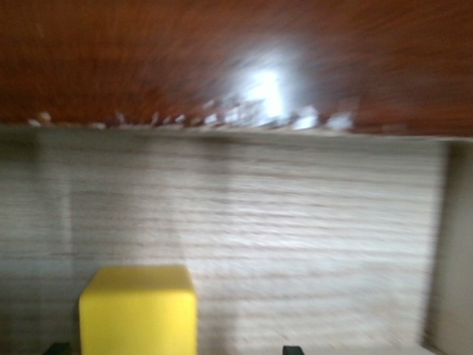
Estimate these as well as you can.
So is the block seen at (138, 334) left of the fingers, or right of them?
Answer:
left
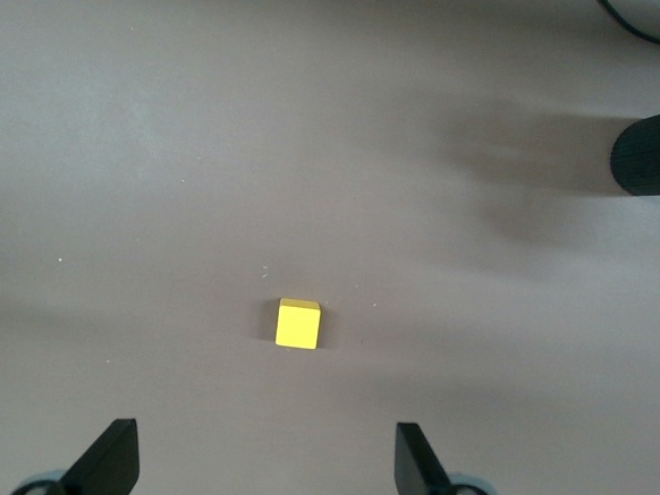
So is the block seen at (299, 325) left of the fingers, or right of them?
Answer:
right
